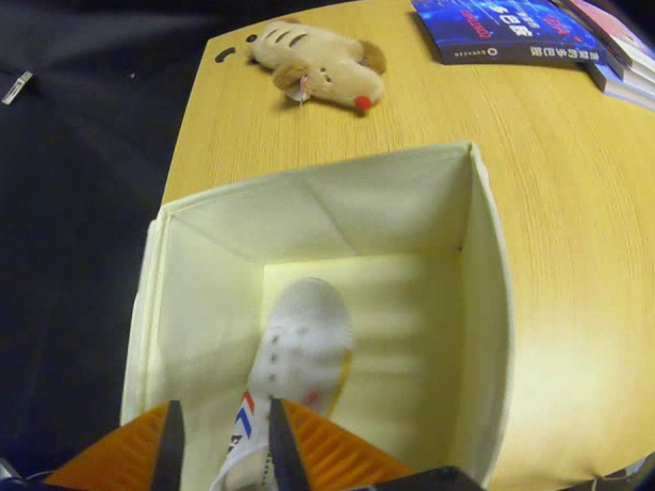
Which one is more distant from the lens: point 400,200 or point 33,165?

point 33,165

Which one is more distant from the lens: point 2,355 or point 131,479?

point 2,355

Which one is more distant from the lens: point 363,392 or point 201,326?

point 363,392

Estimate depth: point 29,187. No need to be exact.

approx. 53 centimeters

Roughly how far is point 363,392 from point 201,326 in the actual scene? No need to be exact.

approx. 15 centimeters

